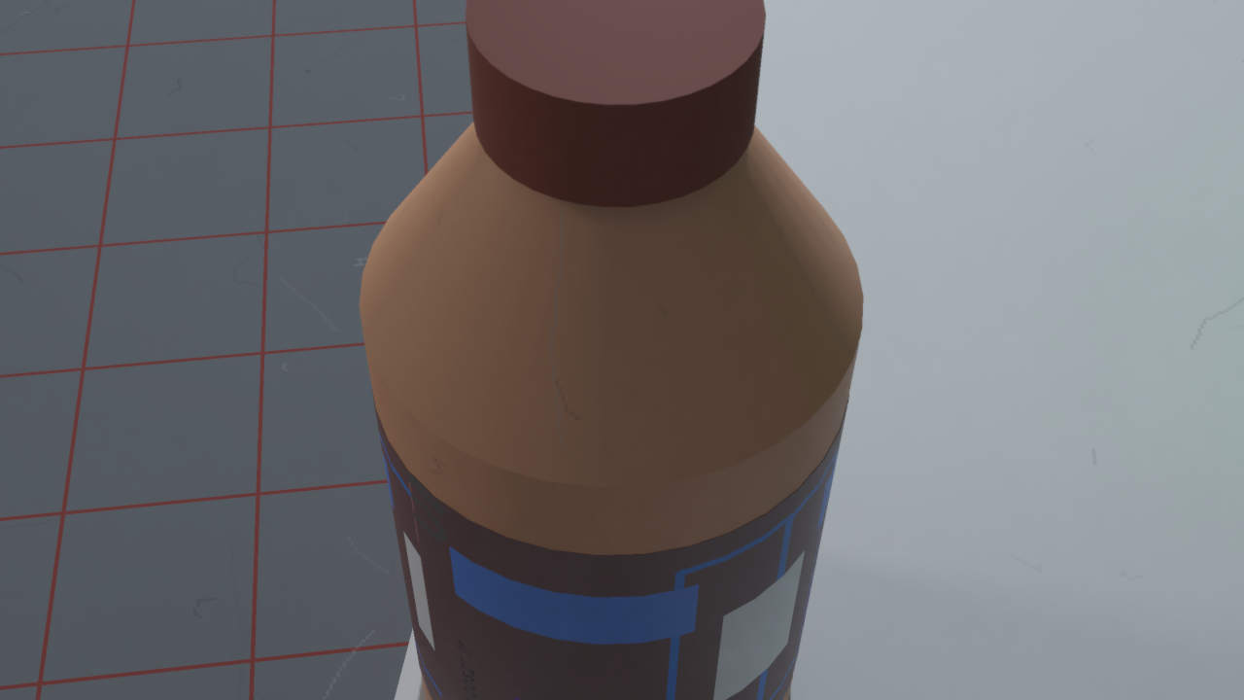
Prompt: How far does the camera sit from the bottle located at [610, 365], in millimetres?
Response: 156

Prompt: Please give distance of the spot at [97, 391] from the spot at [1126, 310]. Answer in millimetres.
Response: 203

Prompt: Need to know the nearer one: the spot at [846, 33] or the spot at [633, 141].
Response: spot at [633, 141]

